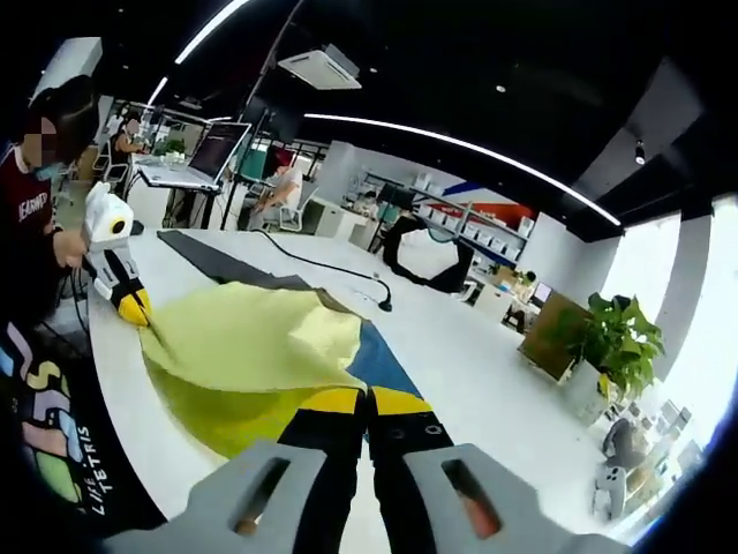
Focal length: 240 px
1. How far away does the white table @ [461, 358] sit from the point where this was shot? Use cm. Round it.
about 51 cm
2. The blue template @ [378, 361] closer than the yellow-green garment @ [248, 346]? Return a boolean.
false
3. Taking 20 cm as the threshold, is pixel [194, 271] beyond it from the camera? Return a boolean.
true
